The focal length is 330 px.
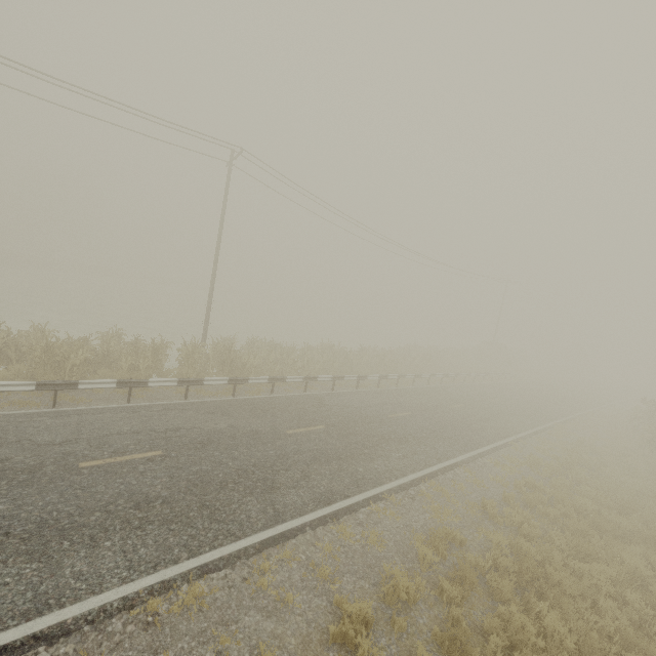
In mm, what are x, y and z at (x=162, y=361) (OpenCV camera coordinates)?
(-8075, 1625, 16000)

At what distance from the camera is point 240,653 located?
4762 mm

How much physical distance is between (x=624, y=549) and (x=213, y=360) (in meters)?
16.5

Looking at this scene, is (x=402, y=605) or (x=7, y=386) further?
(x=7, y=386)

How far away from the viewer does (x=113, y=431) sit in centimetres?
934

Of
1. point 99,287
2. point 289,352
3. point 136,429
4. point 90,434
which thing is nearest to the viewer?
point 90,434

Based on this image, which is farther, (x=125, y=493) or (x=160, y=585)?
(x=125, y=493)

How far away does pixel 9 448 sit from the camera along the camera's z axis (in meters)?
7.68

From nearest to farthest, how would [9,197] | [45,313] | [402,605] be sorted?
[402,605] < [45,313] < [9,197]

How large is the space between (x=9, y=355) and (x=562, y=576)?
19.5 m

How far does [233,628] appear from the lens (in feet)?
16.6

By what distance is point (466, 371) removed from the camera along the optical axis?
34.3 metres

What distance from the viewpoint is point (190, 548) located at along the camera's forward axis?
6.12m

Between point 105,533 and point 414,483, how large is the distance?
815 centimetres

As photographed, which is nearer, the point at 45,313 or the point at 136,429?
the point at 136,429

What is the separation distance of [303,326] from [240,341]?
2332 centimetres

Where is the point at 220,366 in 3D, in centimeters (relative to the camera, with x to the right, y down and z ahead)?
(-527, 189, 1612)

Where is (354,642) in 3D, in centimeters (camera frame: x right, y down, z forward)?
(39, 468, 488)
